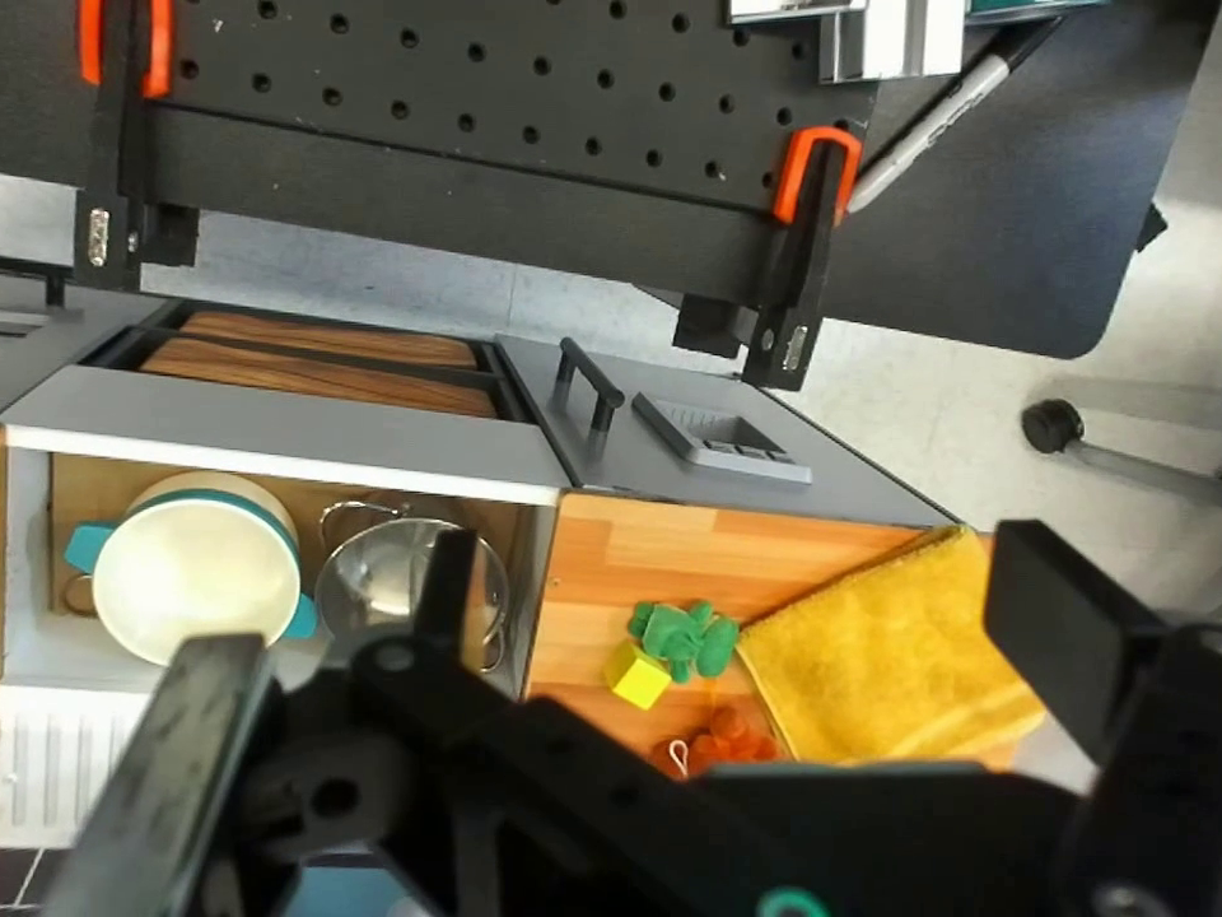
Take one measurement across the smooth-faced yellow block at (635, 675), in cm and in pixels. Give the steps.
Actual span ≈ 4.2 cm
Edge pixels: (610, 657), (660, 694)
Span in pixels = sqrt((660 - 610)^2 + (694 - 657)^2) = 62 px
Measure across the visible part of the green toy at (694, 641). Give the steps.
Actual span ≈ 6.5 cm
Edge pixels: (643, 643), (736, 641)
Span in pixels = sqrt((736 - 643)^2 + (643 - 641)^2) = 93 px
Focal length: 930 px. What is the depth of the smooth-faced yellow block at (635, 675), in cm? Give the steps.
Distance from the camera = focal length * actual span / span in pixels = 930 * 4.2 / 62 = 63.0 cm
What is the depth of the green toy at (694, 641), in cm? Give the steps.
Distance from the camera = focal length * actual span / span in pixels = 930 * 6.5 / 93 = 65.0 cm
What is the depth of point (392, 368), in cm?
88.0
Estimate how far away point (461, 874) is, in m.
0.098
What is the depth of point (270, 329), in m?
0.939
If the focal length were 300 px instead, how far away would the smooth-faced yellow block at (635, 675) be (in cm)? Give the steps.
Distance from the camera = focal length * actual span / span in pixels = 300 * 4.2 / 62 = 20.3 cm
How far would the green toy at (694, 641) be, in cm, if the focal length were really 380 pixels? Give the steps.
Distance from the camera = focal length * actual span / span in pixels = 380 * 6.5 / 93 = 26.6 cm
